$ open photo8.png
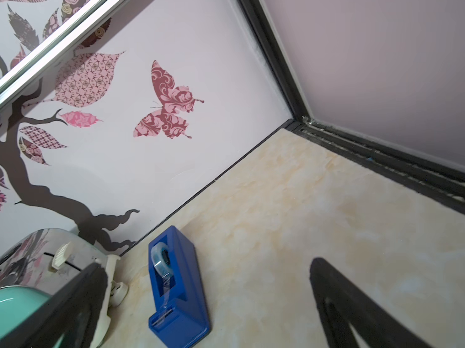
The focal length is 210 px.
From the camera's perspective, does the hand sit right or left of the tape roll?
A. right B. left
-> A
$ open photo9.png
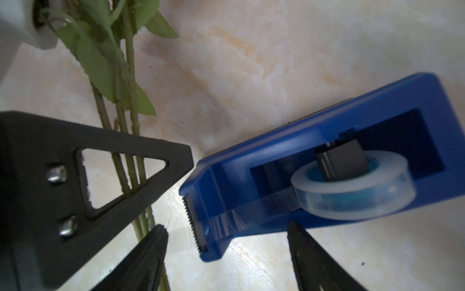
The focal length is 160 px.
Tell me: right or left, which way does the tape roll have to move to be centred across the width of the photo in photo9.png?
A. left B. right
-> A
